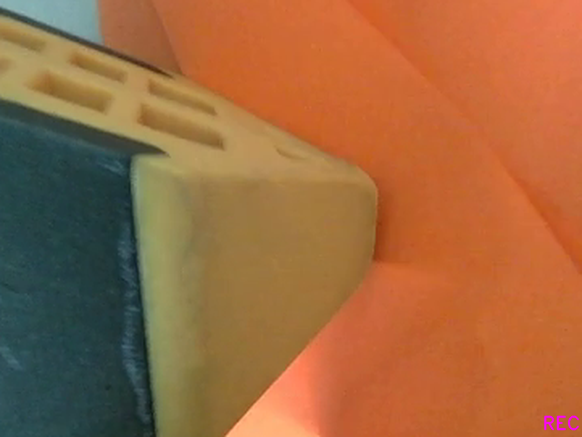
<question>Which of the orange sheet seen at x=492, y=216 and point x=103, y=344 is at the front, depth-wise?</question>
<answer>Point x=103, y=344.</answer>
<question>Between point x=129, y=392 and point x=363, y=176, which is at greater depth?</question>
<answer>Point x=363, y=176.</answer>
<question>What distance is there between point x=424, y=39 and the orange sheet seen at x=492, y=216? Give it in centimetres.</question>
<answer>2.4cm.</answer>
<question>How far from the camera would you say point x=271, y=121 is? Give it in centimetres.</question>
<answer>9.9cm.</answer>
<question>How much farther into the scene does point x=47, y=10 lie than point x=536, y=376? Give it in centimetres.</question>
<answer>4.3cm.</answer>
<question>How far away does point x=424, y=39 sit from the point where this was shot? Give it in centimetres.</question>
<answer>8.3cm.</answer>
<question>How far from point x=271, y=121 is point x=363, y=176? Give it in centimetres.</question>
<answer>2.0cm.</answer>
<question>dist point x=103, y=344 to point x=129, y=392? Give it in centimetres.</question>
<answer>0.6cm.</answer>
